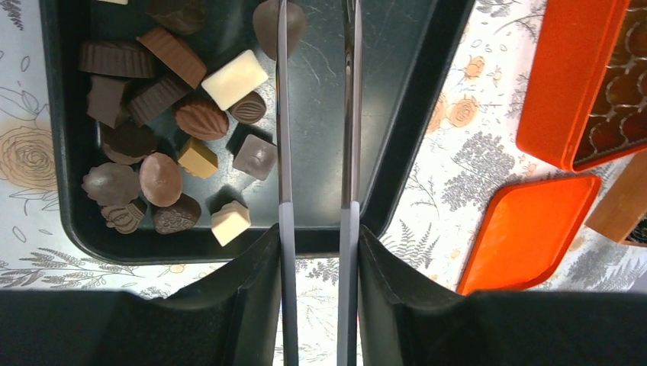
**Question:** In a depth visualization where nearer surfaces are drawn brighter, which would appear brighter, the orange lid at (538, 211) or the chocolate at (160, 175)?
**Answer:** the chocolate

**Question:** Suppose a robot must pull the chocolate at (160, 175), not push it, so it lines up with the image centre. Which side of the chocolate at (160, 175) should the gripper hold, right or left?
**Answer:** right

**Question:** If the chocolate at (160, 175) were pushed directly away from the orange lid at (538, 211), would it move to the right or left in the image?
**Answer:** left

